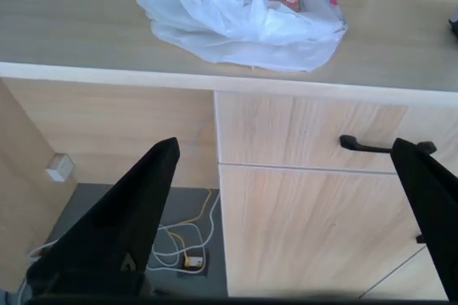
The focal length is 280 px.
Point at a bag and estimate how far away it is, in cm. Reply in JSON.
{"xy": [250, 34], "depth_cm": 24.5}
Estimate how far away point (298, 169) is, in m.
0.394
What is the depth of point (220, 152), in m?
0.375
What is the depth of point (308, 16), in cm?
27.3
